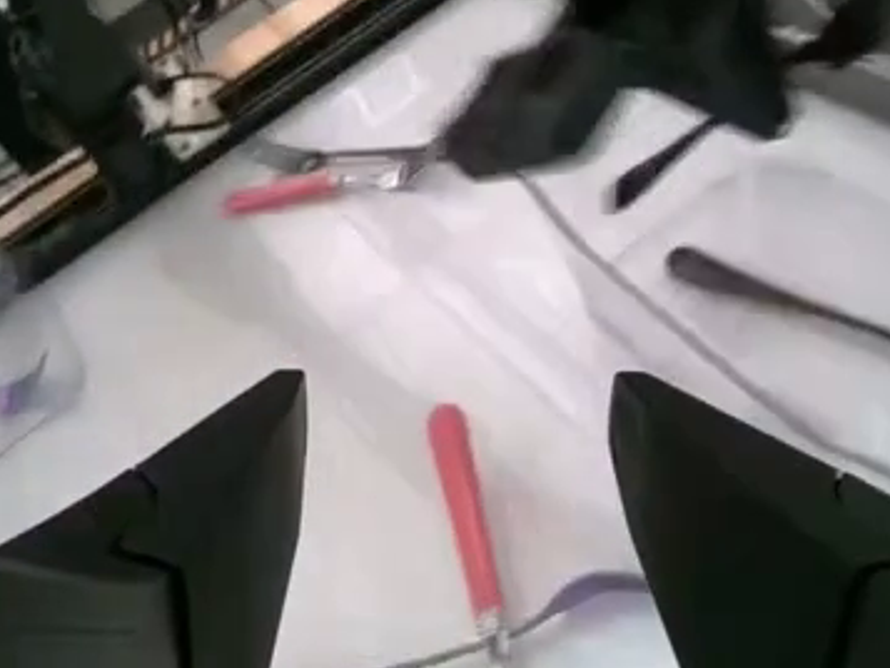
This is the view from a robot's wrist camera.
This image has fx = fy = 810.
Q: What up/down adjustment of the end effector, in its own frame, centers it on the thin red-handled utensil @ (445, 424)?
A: down: 0.164 m
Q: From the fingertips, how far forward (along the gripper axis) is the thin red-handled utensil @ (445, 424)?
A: 0.262 m
